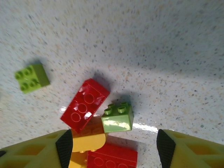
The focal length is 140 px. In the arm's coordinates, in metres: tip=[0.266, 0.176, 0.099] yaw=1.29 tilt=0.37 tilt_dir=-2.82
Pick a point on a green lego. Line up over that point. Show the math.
Green lego: at (117, 117)
Spot straight below the gripper: (126, 107)
Gap right in the image ≈ -0.008 m
Gap up in the image ≈ -0.009 m
Image right, in the arm's axes = (cos(yaw), sin(yaw)) = (cos(1.29), sin(1.29)) = (0.277, 0.961)
Image up, in the arm's axes = (-sin(yaw), cos(yaw)) = (-0.961, 0.277)
Move = gap right × image right + gap up × image up = -0.008 × (0.277, 0.961) + (-0.009) × (-0.961, 0.277) = (0.006, -0.010) m
Target = tip + move = (0.266, 0.176) + (0.006, -0.010) = (0.272, 0.166) m
Length of the move = √(0.006² + (-0.010)²) = 0.012 m
Lined up to begin with (within 0.02 m)? 0.012 < 0.02, so yes
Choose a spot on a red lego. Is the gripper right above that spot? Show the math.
Red lego: at (85, 105)
Spot straight below the gripper: (126, 107)
Gap right in the image ≈ -0.049 m
Gap up in the image ≈ 0.000 m
Image right, in the arm's axes = (cos(yaw), sin(yaw)) = (cos(1.29), sin(1.29)) = (0.277, 0.961)
Image up, in the arm's axes = (-sin(yaw), cos(yaw)) = (-0.961, 0.277)
Move = gap right × image right + gap up × image up = -0.049 × (0.277, 0.961) + 0.000 × (-0.961, 0.277) = (-0.014, -0.047) m
Target = tip + move = (0.266, 0.176) + (-0.014, -0.047) = (0.252, 0.129) m
Length of the move = √((-0.014)² + (-0.047)²) = 0.049 m
Lined up (within 0.02 m)? 0.049 ≥ 0.02, so no
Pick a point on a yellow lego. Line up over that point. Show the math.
Yellow lego: at (87, 142)
Spot straight below the gripper: (126, 107)
Gap right in the image ≈ -0.044 m
Gap up in the image ≈ -0.042 m
Image right, in the arm's axes = (cos(yaw), sin(yaw)) = (cos(1.29), sin(1.29)) = (0.277, 0.961)
Image up, in the arm's axes = (-sin(yaw), cos(yaw)) = (-0.961, 0.277)
Move = gap right × image right + gap up × image up = -0.044 × (0.277, 0.961) + (-0.042) × (-0.961, 0.277) = (0.028, -0.054) m
Target = tip + move = (0.266, 0.176) + (0.028, -0.054) = (0.294, 0.122) m
Length of the move = √(0.028² + (-0.054)²) = 0.061 m
Lined up to begin with (within 0.02 m)? 0.061 ≥ 0.02, so no
